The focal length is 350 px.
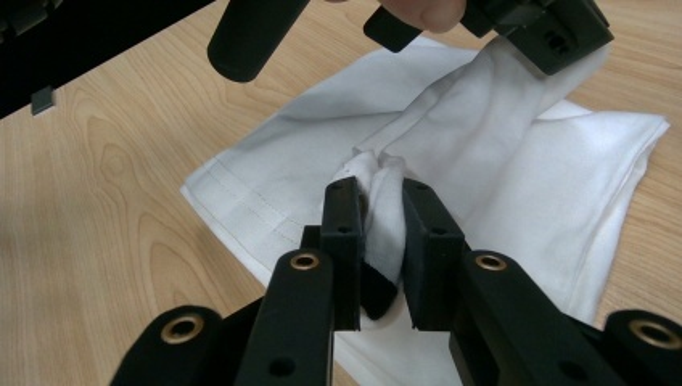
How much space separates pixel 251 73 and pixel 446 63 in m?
0.137

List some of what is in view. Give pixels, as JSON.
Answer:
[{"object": "cloth", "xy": [497, 161]}]

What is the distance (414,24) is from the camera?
0.092 m

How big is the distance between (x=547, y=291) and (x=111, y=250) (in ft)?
0.752

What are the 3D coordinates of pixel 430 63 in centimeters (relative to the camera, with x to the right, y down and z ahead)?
(5.9, -8.5, 23.1)

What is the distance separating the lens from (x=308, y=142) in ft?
0.701

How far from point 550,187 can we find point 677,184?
0.052m

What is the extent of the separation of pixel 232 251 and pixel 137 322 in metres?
0.057

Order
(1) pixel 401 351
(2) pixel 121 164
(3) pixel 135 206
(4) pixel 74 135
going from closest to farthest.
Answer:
(1) pixel 401 351 < (3) pixel 135 206 < (2) pixel 121 164 < (4) pixel 74 135

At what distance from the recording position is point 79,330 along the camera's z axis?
17.9 centimetres

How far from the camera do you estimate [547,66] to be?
0.130 meters

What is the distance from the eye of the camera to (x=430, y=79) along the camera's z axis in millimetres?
223

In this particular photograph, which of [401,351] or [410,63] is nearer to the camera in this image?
[401,351]

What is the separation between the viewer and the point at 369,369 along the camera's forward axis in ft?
0.444

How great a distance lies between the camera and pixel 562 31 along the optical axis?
12.2cm

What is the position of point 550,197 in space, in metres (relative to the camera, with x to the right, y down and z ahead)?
(0.096, 0.002, 0.159)

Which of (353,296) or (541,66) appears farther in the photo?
(541,66)

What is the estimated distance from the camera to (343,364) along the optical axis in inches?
5.37
